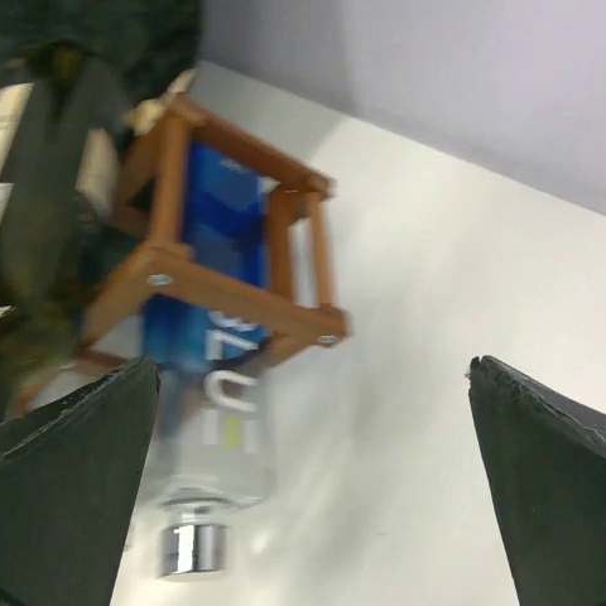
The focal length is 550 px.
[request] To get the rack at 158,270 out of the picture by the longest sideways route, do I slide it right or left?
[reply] Right
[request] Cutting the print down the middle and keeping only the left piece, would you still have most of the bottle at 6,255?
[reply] Yes
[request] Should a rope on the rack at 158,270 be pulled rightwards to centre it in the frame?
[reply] Yes
